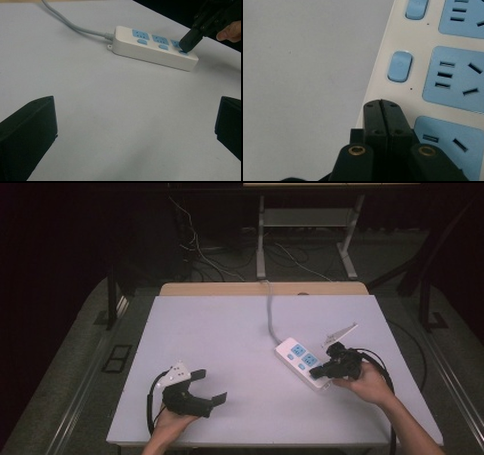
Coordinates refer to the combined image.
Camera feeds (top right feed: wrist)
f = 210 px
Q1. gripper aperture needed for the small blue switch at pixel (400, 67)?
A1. 0.5 in

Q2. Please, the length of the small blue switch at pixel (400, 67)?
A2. 0.7 in

